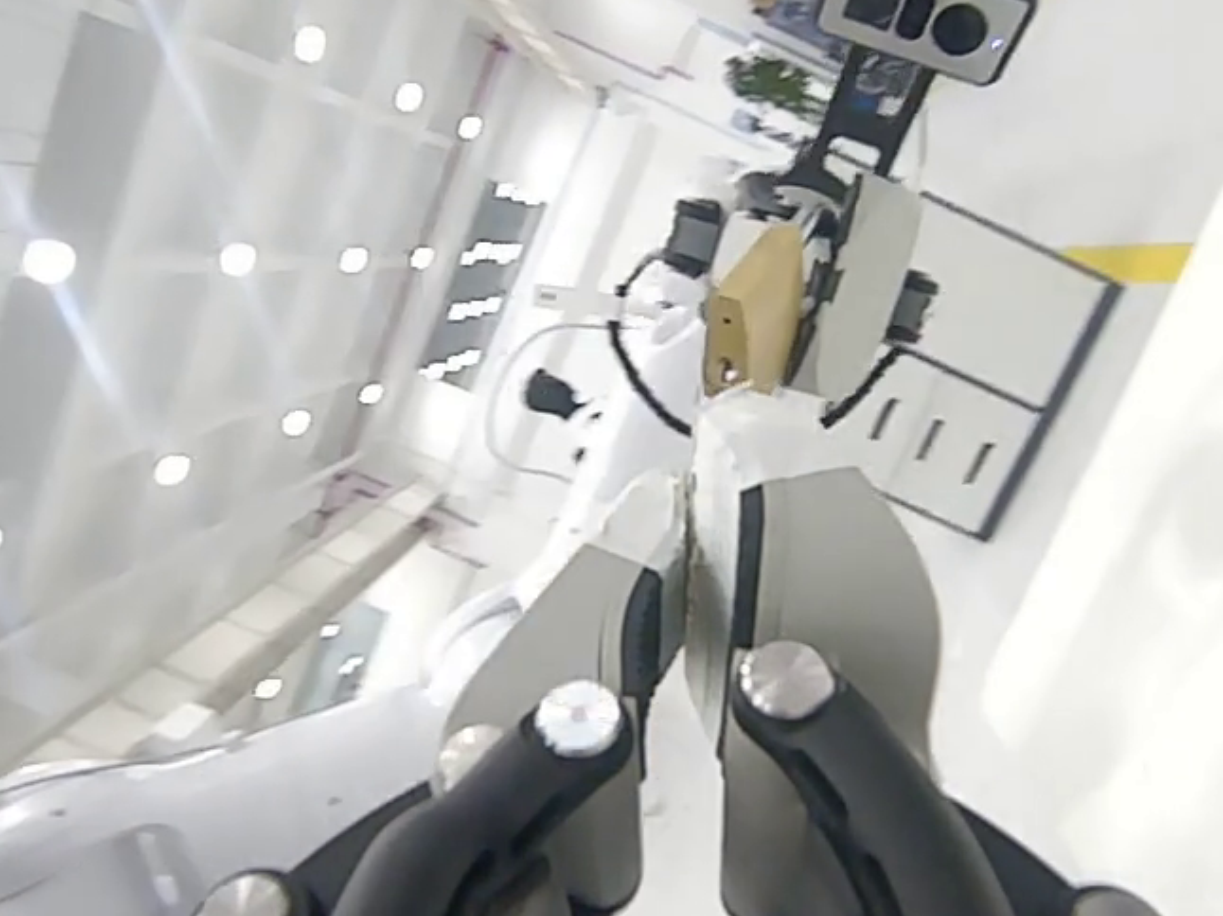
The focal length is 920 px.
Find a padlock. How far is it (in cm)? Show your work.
Position in the image: (754, 313)
Edges: (705, 309), (803, 309)
Apparent size = 803 - 705 = 98 px
Physical size: about 2.5 cm
Depth = focal length * physical size / apparent size = 920 * 2.5 / 98 = 23.5 cm
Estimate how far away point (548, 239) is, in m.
6.807
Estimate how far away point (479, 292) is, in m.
6.841
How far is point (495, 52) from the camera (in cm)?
676.0
